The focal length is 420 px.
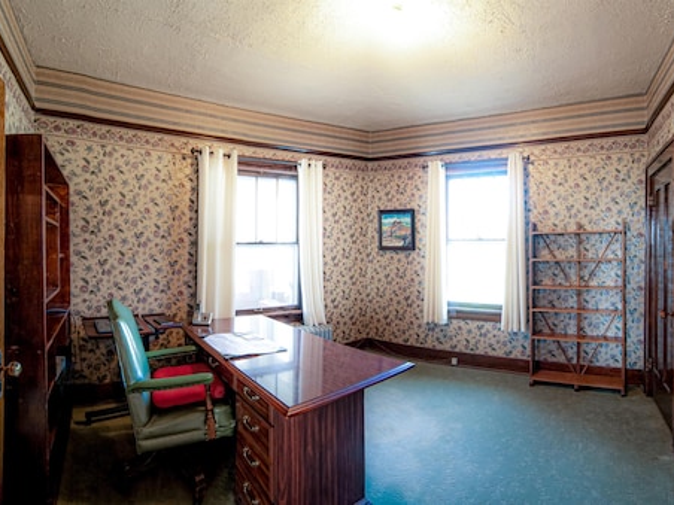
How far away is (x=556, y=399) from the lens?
367 centimetres

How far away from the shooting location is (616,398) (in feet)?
12.0

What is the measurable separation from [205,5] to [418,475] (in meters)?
3.08

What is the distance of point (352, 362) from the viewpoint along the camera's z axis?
222 centimetres

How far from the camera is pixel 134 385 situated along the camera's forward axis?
84.8 inches

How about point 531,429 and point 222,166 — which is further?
point 222,166

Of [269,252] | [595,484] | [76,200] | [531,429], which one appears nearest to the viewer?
[595,484]

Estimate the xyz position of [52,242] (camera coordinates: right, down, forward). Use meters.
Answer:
(-1.95, -0.07, 3.03)

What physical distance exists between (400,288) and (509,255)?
53.8 inches

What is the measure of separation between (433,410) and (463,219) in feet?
7.35

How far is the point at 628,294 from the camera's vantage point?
3960 mm

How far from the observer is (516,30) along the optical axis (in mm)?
2713

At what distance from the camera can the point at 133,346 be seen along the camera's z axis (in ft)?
7.58

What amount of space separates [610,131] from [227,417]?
13.7ft

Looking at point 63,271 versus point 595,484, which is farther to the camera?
point 63,271

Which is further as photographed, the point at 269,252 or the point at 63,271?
the point at 269,252

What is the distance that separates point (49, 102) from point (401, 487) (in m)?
3.91

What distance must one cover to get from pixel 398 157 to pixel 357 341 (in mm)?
2341

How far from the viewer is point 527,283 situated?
4323mm

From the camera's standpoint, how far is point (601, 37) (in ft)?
9.07

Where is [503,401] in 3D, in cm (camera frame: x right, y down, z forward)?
(148, 132, 368)

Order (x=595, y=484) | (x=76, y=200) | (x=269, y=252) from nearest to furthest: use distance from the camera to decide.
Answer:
(x=595, y=484)
(x=76, y=200)
(x=269, y=252)

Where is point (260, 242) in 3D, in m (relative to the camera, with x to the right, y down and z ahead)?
(-0.82, -0.11, 4.63)
